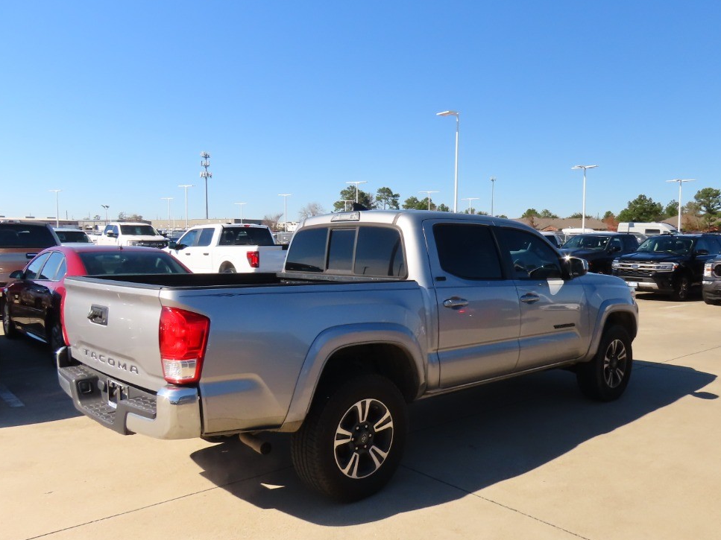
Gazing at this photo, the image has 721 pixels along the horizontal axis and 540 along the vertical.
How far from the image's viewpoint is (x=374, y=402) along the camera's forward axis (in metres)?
4.02

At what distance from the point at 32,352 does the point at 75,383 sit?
5.76 metres

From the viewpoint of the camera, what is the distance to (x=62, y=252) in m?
8.37

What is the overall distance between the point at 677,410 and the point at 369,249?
357cm

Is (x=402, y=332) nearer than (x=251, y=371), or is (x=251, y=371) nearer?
(x=251, y=371)

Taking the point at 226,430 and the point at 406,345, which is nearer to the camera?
the point at 226,430

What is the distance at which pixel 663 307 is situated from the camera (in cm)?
1499

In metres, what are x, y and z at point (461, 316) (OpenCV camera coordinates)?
(0.75, 0.34, 4.60)

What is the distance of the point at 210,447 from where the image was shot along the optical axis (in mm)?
5083

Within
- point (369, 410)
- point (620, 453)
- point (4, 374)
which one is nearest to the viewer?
point (369, 410)

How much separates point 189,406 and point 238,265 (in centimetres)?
1264

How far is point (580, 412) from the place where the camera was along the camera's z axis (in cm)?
597

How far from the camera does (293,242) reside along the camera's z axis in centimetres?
582

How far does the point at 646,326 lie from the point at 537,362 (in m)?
7.44

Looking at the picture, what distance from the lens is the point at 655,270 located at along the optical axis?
54.0 feet

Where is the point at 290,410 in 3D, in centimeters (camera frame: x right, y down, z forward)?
(-40, 81, 362)

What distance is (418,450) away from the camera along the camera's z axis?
4.95m

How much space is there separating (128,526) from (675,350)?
8.22 meters

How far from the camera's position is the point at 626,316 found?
21.2 feet

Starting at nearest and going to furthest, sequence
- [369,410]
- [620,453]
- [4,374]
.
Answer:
[369,410] < [620,453] < [4,374]

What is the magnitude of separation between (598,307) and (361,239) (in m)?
2.58

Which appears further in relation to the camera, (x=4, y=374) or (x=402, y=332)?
(x=4, y=374)

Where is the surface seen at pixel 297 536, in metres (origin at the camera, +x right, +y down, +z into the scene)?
(-0.36, 1.53, 3.58)
